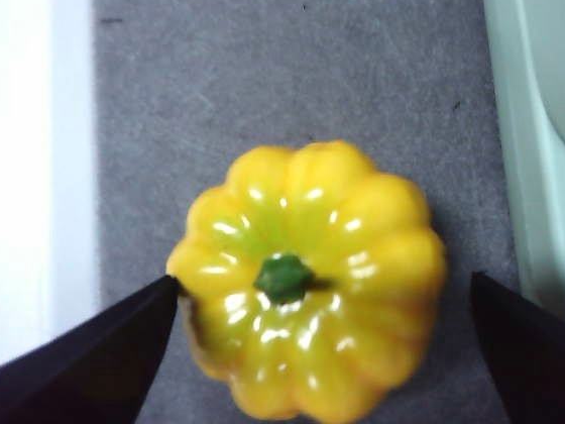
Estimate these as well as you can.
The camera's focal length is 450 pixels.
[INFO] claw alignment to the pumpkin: left 0.004 m / up 0.015 m
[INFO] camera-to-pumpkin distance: 0.102 m
